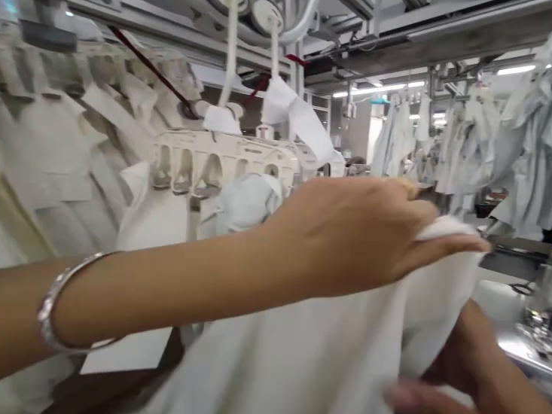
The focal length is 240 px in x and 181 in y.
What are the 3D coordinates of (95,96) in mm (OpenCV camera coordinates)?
(-369, -312, 590)

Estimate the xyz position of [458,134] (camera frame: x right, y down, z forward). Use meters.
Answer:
(1.503, -0.796, 1.650)

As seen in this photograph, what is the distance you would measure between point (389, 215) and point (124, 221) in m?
0.53

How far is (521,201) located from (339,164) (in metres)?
1.30

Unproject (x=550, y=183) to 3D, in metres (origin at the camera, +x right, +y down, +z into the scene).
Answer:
(1.295, -0.141, 0.863)

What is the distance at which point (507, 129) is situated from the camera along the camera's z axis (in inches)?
34.63

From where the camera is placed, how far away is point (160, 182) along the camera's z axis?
492 mm

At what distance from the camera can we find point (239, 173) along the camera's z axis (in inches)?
14.88

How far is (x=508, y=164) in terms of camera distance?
3.409 feet

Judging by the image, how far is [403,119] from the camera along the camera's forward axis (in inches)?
61.12

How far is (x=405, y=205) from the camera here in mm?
107

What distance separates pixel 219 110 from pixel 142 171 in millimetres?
196

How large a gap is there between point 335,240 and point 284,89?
1.101 ft

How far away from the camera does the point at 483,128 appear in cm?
125.7

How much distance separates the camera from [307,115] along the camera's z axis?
0.34 metres

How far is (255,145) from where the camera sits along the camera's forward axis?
13.58 inches
